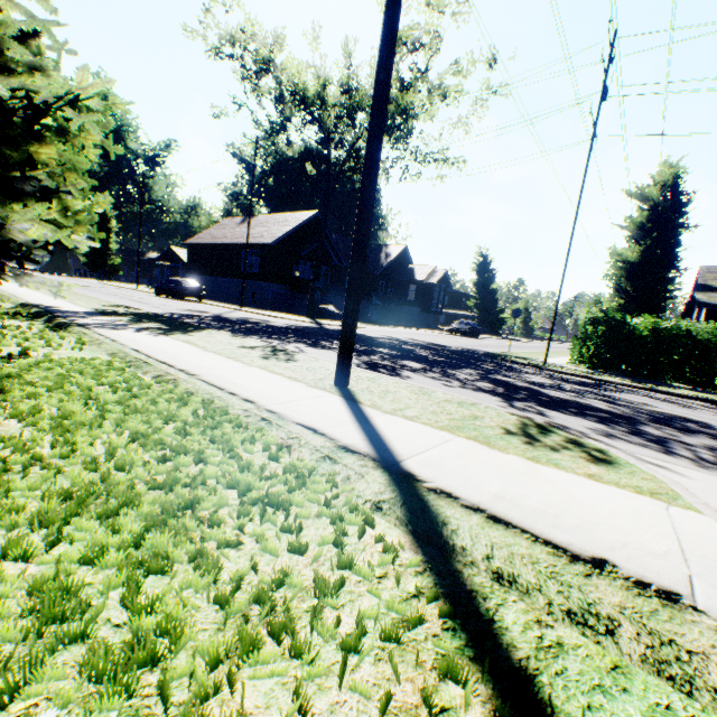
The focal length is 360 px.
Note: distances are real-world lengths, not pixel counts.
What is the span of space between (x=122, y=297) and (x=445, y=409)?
22105mm

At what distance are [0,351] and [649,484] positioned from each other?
7.42 m

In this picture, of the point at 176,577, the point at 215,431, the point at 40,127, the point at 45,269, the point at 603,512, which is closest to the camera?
the point at 176,577

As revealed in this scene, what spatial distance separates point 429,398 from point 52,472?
13.8 ft

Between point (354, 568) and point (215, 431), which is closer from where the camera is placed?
point (354, 568)

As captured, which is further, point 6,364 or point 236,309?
point 236,309

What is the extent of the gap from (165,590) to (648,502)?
3224mm

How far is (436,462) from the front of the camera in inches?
114

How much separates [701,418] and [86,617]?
33.1 feet

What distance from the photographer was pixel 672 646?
1.45m

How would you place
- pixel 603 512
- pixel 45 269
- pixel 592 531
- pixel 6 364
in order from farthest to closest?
pixel 45 269 → pixel 6 364 → pixel 603 512 → pixel 592 531

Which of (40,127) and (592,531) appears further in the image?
(40,127)

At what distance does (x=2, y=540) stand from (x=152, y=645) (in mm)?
966

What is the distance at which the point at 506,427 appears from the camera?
424 centimetres

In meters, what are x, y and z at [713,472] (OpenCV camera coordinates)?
(3.86, 1.24, 3.91)

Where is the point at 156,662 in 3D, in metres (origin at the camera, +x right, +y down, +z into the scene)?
(-0.66, 0.99, 1.16)

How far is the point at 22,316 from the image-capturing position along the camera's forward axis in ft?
25.5

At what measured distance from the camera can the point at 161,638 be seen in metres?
1.26

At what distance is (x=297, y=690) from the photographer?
3.64ft

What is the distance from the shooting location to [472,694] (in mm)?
1214

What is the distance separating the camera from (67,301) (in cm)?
1208

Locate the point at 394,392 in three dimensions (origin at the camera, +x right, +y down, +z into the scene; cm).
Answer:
(53, 50, 526)

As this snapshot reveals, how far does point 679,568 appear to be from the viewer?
1949 mm
